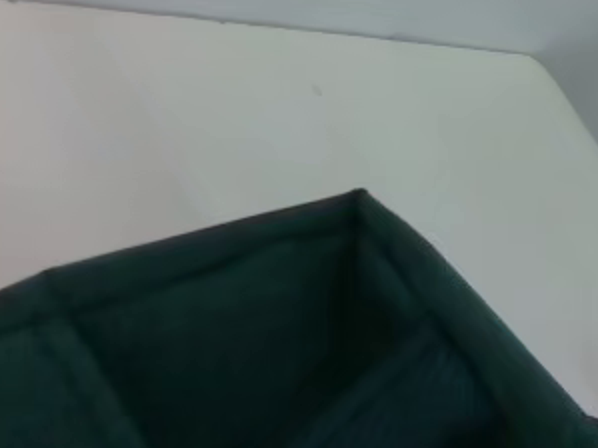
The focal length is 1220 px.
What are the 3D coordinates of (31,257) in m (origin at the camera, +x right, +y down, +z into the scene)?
(-0.090, 0.011, 0.425)

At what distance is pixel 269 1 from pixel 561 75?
1.347 ft

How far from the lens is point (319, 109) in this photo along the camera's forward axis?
623 mm

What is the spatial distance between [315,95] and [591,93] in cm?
47.7

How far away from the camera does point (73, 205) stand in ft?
1.493

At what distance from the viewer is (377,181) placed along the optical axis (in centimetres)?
62.2

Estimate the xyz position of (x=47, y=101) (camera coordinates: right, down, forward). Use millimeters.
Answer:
(-97, -48, 479)

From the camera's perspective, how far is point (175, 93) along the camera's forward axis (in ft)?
1.778

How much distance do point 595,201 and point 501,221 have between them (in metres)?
0.149

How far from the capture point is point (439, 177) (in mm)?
674

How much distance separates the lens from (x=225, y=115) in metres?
0.559

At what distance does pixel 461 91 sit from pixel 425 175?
123 mm

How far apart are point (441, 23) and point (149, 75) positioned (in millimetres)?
263

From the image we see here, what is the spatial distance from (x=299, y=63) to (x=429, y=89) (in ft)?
0.411

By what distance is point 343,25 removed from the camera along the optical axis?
0.675m

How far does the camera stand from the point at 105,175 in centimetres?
47.7

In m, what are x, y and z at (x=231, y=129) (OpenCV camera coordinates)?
(-0.031, -0.043, 0.557)

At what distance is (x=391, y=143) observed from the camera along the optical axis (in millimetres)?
656
